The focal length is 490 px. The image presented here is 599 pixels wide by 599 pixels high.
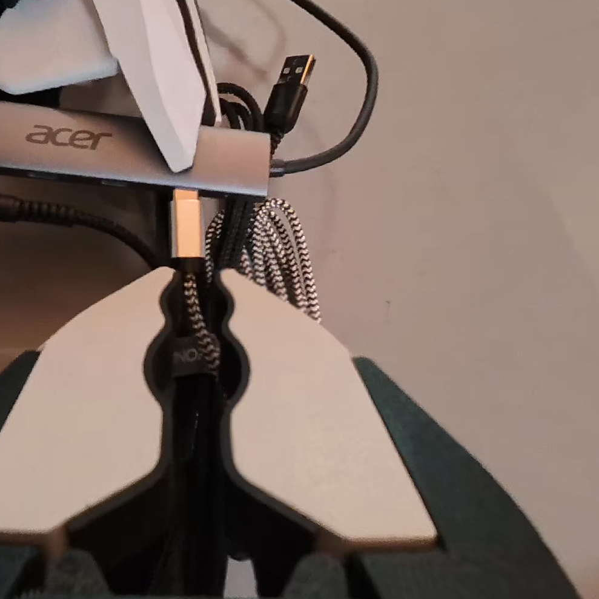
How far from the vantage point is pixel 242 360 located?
3.77 inches

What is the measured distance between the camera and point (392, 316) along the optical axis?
208mm

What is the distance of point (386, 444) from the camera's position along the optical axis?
82 millimetres

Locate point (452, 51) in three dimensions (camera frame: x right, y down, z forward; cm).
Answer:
(7.2, -12.4, 26.6)

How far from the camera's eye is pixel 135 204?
18.7 centimetres

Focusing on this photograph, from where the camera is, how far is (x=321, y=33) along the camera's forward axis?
245mm

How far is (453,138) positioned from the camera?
9.76 inches

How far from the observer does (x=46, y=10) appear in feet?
0.421

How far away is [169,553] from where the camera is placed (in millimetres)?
141

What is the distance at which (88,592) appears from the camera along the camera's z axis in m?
0.053
